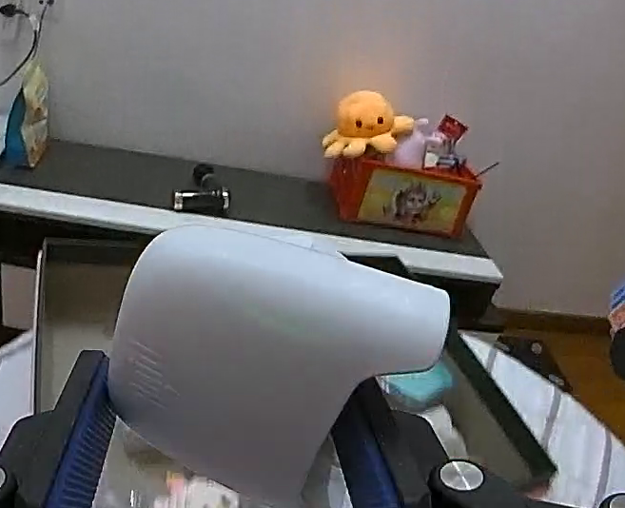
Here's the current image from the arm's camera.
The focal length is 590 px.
Which one is less deep in the scene, the spot at (31, 22) or the spot at (268, 350)? Reply in plain English.
Pretty sure it's the spot at (268, 350).

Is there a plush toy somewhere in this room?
Yes, there is.

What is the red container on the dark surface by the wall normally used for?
It is normally used for holding and storing small items.

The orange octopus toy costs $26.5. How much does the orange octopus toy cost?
The orange octopus toy costs $26.5.

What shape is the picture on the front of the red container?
The picture is rectangular.

